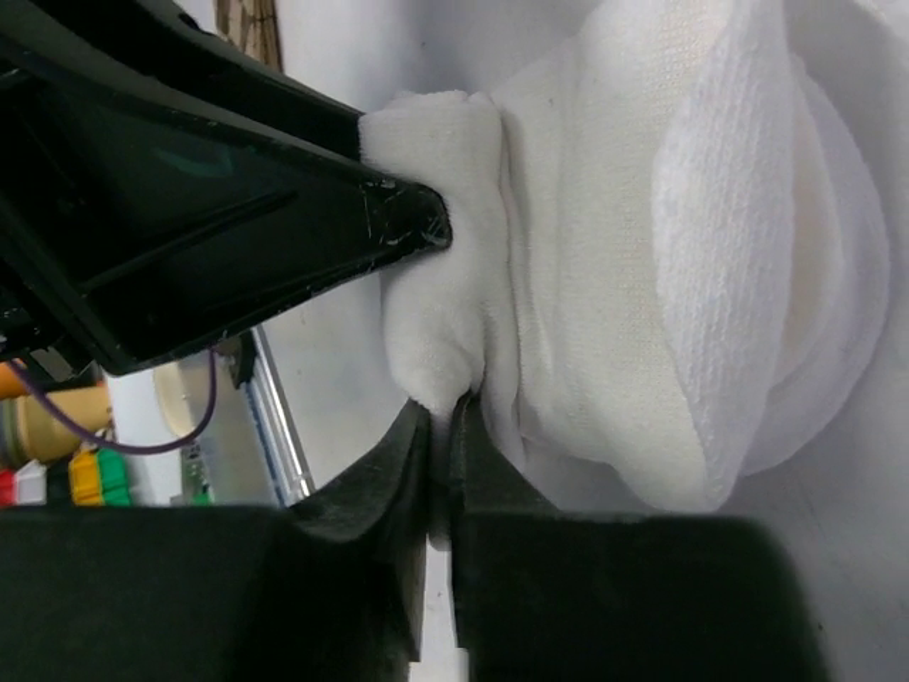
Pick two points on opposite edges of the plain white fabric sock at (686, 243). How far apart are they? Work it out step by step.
Actual span ≈ 9.9 cm
Opposite edges: (396, 377), (860, 163)
Span in pixels = sqrt((860 - 396)^2 + (377 - 163)^2) = 511 px
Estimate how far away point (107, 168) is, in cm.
11.9
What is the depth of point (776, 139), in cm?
6.9
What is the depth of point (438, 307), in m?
0.13
